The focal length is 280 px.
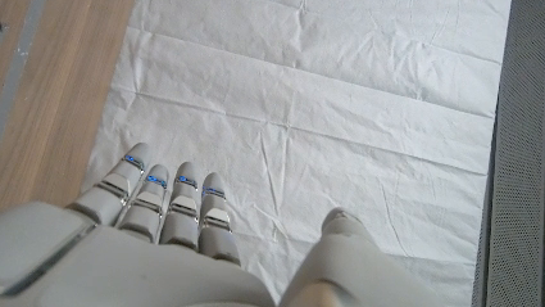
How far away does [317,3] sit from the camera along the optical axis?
0.641 meters

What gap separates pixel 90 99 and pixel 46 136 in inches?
4.89

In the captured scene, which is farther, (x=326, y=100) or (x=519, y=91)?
(x=519, y=91)

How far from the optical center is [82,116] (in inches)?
14.89

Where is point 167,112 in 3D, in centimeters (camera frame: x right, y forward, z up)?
(-19.6, 50.6, 7.0)

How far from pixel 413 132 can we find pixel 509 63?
1.249 meters

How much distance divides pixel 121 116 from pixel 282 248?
371mm

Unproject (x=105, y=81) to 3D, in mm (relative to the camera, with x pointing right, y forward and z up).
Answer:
(-281, 446, 112)

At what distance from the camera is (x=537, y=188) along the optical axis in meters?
1.320

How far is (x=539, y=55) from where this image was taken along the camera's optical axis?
147.5 cm

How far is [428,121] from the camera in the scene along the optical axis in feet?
2.291

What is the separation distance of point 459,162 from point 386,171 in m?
0.189

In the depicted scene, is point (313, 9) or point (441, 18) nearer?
point (313, 9)

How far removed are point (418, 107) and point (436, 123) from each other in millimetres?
55

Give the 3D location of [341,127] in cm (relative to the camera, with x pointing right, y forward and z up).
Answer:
(13.6, 62.2, 4.7)

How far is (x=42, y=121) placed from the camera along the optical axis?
271 millimetres

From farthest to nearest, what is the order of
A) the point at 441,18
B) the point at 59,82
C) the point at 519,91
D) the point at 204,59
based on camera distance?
1. the point at 519,91
2. the point at 441,18
3. the point at 204,59
4. the point at 59,82

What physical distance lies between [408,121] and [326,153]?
208mm

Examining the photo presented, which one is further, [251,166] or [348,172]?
[348,172]

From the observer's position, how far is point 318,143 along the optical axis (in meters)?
0.599

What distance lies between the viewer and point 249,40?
1.903ft

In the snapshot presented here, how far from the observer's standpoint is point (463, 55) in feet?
2.466

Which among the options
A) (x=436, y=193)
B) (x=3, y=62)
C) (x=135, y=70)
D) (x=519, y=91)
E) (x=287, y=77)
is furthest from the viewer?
(x=519, y=91)
